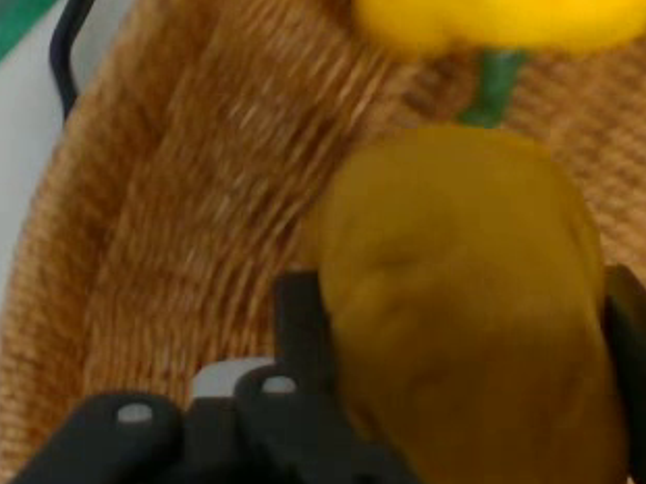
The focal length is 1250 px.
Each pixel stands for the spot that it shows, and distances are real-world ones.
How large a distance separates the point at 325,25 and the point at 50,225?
10.1 cm

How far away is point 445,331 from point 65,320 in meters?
0.120

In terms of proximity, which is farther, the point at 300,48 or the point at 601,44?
the point at 300,48

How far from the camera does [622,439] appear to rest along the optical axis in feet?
0.555

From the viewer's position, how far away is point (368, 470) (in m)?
0.122

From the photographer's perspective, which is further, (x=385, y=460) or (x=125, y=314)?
(x=125, y=314)

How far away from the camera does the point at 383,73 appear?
0.329 metres

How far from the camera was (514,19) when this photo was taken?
0.267m

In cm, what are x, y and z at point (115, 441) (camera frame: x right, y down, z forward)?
(-2.2, 2.2, 13.6)

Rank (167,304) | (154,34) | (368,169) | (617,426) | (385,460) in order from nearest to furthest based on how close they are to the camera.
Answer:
(385,460) → (617,426) → (368,169) → (154,34) → (167,304)

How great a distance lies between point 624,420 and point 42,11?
0.490 m

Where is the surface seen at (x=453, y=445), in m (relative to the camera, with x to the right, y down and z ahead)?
(0.017, 0.027, 0.167)

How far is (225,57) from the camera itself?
300 millimetres

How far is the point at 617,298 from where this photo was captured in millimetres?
183

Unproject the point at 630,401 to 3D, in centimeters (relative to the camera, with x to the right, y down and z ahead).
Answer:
(4.0, 2.1, 17.0)

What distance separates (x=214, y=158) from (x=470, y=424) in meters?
0.158

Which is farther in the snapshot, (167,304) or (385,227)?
(167,304)

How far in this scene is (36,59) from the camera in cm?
36.6

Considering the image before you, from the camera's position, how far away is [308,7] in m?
0.322

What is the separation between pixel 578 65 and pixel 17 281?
15.6cm

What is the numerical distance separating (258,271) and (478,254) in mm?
150

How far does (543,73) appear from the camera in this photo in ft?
1.076

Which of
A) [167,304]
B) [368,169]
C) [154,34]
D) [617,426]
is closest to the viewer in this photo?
[617,426]
